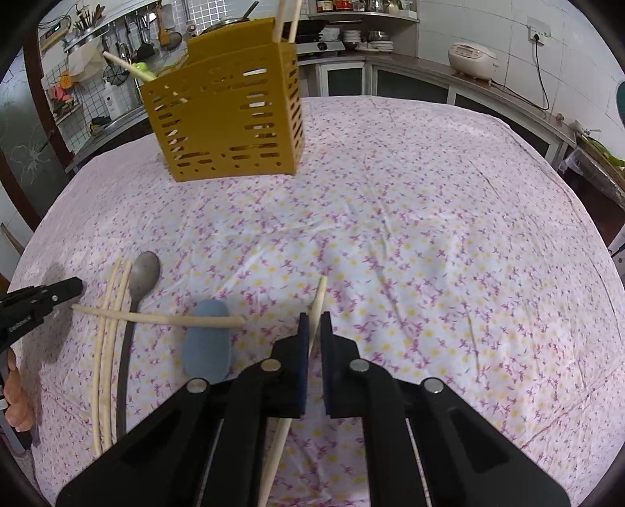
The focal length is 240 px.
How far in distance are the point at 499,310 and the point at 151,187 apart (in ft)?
1.249

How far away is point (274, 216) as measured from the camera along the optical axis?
194mm

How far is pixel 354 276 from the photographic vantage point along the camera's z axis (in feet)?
0.508

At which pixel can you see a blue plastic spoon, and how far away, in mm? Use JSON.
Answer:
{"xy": [206, 344], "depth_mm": 126}

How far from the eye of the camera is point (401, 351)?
0.123m

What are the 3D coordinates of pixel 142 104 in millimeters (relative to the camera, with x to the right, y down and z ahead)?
(-897, -796, 829)

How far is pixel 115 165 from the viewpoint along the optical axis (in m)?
0.324

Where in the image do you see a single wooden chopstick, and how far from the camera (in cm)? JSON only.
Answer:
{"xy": [318, 300], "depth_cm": 14.6}

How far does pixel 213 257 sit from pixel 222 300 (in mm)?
40

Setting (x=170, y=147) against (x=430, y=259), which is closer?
(x=430, y=259)

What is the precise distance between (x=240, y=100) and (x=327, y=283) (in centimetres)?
17.1

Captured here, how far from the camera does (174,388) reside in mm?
114

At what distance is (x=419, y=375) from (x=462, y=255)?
97 mm

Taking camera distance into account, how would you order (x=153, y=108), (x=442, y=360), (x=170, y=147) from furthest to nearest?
(x=170, y=147), (x=153, y=108), (x=442, y=360)

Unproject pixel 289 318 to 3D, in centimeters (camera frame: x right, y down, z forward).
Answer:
(-1.4, 3.7, 14.2)

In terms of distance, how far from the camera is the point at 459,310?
0.132m

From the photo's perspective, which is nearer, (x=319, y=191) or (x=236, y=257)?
(x=236, y=257)

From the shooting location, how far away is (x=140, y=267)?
160 mm

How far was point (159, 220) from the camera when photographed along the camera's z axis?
0.674ft
